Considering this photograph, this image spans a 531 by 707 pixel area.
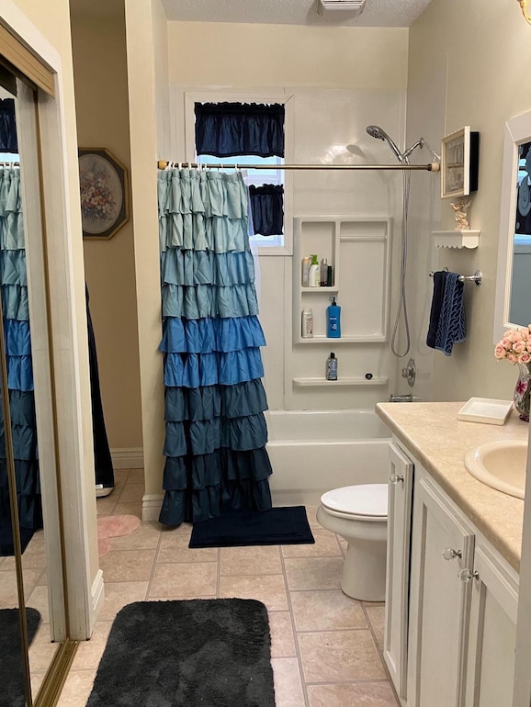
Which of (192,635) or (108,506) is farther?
(108,506)

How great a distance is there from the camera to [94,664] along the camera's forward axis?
2.27m

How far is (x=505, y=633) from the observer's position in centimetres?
120

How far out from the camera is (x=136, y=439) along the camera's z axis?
431 cm

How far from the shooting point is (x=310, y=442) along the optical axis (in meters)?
3.58

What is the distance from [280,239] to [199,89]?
1017 mm

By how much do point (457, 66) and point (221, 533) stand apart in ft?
8.56

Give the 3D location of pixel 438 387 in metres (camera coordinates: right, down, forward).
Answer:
(0.93, 0.18, 3.39)

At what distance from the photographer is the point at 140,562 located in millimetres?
3015

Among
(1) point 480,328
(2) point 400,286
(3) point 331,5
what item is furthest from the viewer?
(2) point 400,286

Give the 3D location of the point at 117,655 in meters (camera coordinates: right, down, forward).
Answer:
(-0.54, 1.10, 2.31)

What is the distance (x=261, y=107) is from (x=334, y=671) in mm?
3148

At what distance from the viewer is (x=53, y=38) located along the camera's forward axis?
2117mm

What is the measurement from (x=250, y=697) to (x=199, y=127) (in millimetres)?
3139

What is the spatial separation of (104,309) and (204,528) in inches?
63.5

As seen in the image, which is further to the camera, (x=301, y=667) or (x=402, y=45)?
(x=402, y=45)

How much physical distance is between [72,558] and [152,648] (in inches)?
17.6

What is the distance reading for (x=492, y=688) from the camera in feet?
4.11

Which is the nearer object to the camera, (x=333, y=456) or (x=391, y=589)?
(x=391, y=589)

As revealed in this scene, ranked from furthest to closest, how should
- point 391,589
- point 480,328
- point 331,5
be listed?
1. point 331,5
2. point 480,328
3. point 391,589

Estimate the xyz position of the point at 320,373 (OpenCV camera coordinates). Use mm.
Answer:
(365, 132, 4224)

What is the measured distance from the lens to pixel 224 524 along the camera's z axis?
3.38 m

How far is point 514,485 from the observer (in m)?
1.60
